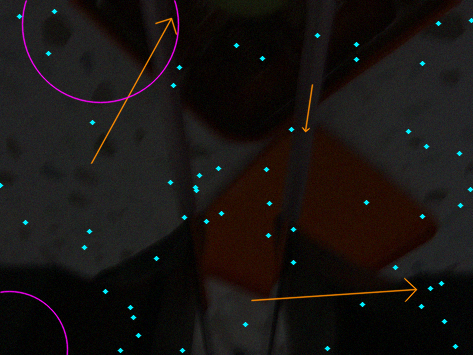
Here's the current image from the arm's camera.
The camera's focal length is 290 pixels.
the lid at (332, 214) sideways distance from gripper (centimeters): 8.2 right
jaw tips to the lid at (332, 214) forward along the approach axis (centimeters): 6.2
